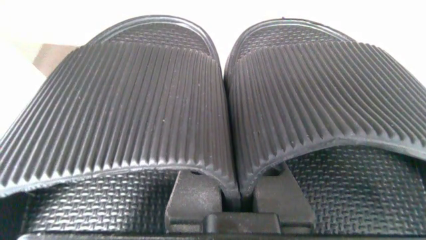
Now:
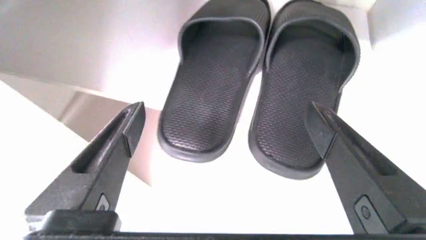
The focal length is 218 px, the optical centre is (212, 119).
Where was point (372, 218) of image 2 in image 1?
on the gripper
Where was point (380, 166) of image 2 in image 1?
on the gripper
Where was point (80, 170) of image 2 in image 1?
on the gripper
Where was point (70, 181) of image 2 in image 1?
on the gripper
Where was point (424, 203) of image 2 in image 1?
on the gripper
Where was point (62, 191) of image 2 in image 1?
on the gripper
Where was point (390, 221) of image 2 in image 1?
on the gripper
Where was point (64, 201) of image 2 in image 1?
on the gripper
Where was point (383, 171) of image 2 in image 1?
on the gripper
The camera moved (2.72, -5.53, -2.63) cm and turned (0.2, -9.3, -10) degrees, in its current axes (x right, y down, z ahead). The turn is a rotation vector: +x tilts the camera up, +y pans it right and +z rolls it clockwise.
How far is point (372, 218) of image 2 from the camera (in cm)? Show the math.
In image 1: it moves with the camera, so can't triangulate
Estimated depth ≈ 7.6 cm
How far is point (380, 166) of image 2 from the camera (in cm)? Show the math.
In image 1: it moves with the camera, so can't triangulate
Estimated depth ≈ 8.0 cm
